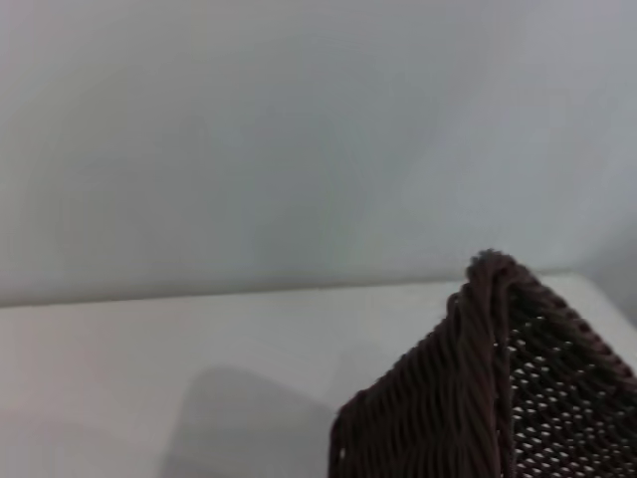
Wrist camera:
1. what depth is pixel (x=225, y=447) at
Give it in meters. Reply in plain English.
The range from the camera to pixel (x=225, y=447) is 0.357 m.
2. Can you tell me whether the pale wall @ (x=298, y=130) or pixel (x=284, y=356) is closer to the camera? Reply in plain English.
In the comparison between the pale wall @ (x=298, y=130) and pixel (x=284, y=356), the closer to the camera is the pale wall @ (x=298, y=130).
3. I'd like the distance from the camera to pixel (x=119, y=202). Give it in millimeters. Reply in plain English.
The depth of pixel (x=119, y=202) is 347 mm.
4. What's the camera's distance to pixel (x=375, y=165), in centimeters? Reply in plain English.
In camera coordinates, pixel (x=375, y=165) has a depth of 42.7 cm.
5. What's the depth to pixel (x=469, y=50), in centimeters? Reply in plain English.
Pixel (x=469, y=50) is at a depth of 37.7 cm.
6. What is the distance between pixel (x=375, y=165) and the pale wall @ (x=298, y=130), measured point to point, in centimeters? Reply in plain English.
The distance from pixel (x=375, y=165) to the pale wall @ (x=298, y=130) is 8.3 cm.
